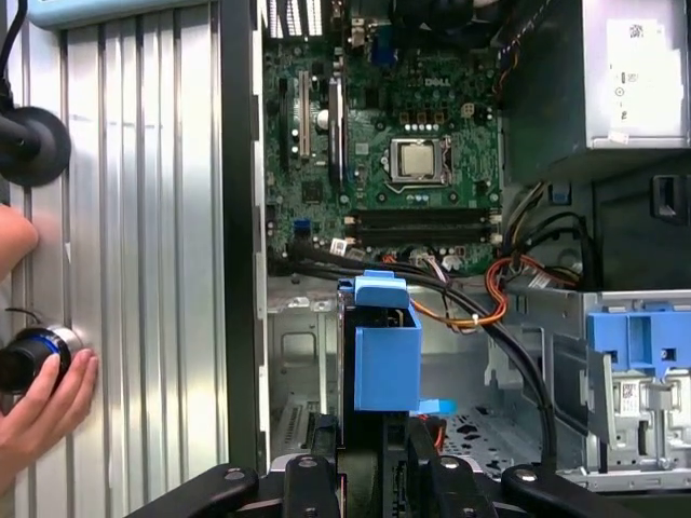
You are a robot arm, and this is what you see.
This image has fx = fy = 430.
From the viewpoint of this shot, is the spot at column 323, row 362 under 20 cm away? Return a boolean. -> false
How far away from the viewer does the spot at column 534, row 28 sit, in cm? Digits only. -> 37.8
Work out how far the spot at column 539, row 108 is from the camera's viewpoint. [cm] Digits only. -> 37.7
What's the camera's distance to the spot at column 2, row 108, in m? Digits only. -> 0.434
